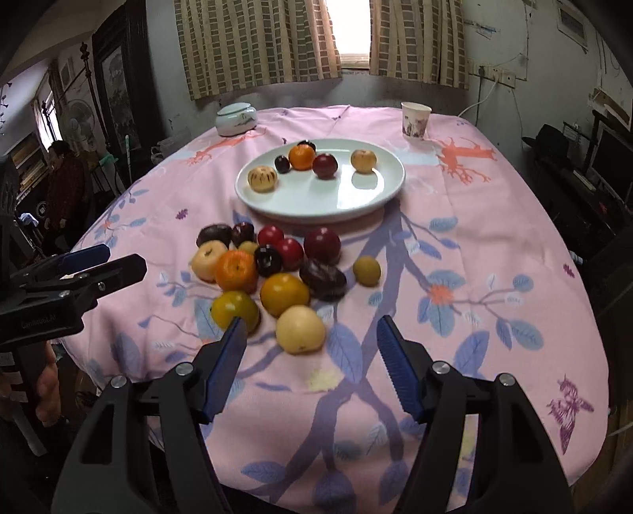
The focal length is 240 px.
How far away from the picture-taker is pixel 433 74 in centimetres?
72.4

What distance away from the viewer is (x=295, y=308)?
19.1cm

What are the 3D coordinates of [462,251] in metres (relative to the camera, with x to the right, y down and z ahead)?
(0.173, -0.008, 0.245)

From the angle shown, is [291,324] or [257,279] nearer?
[291,324]

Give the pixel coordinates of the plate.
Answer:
(379, 197)

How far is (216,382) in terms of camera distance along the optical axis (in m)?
0.07

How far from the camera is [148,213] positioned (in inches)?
15.14

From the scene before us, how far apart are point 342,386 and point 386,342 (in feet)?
0.28

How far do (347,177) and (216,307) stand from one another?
28.2cm

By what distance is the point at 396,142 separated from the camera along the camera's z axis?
1.538 ft

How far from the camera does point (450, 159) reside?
0.39 metres

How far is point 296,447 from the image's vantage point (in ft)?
0.40

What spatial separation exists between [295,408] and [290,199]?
0.27m

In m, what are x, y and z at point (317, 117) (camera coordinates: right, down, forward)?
(0.011, -0.422, 0.642)

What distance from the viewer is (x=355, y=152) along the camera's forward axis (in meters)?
0.36

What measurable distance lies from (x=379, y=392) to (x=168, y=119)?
6.484 feet

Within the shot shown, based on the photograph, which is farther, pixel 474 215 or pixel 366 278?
pixel 474 215

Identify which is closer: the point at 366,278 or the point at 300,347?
the point at 300,347
